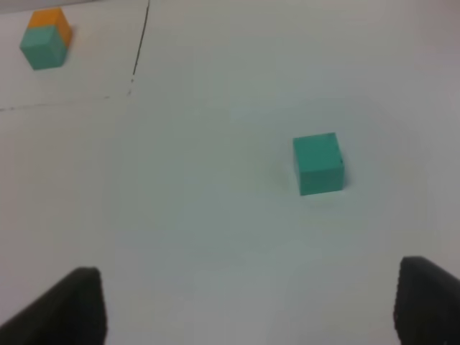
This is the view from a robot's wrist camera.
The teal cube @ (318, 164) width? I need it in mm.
approx. 41 mm
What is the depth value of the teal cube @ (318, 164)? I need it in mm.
approx. 395 mm
